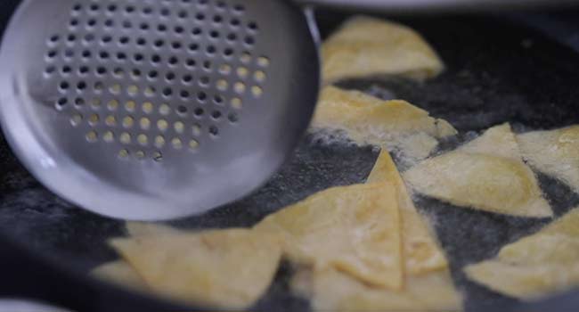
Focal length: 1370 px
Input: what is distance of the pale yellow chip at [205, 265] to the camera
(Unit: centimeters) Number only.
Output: 51.3
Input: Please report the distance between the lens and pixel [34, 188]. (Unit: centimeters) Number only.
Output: 56.7
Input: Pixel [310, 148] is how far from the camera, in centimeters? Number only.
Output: 60.1
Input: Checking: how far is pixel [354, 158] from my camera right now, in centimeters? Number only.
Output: 59.6
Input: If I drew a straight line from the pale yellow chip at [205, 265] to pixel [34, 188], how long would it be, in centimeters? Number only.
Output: 9.6
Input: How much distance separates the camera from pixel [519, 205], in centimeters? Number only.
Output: 56.4
